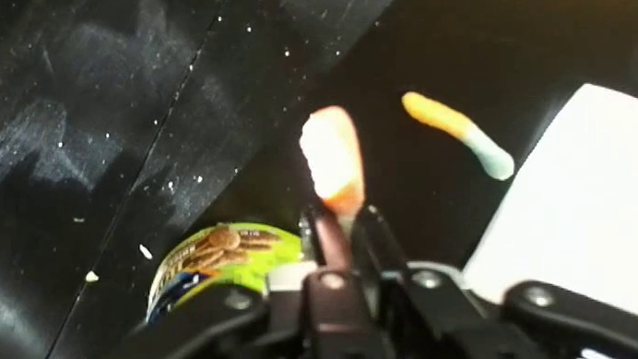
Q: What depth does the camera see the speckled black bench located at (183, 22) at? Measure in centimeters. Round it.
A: 26 cm
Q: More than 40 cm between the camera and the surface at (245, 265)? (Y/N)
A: N
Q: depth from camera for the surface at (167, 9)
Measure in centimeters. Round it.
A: 25 cm
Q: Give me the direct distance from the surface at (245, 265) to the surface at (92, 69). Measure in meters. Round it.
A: 0.10 m
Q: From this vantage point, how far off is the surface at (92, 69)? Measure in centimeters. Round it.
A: 26 cm
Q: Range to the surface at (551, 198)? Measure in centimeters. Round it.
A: 31 cm
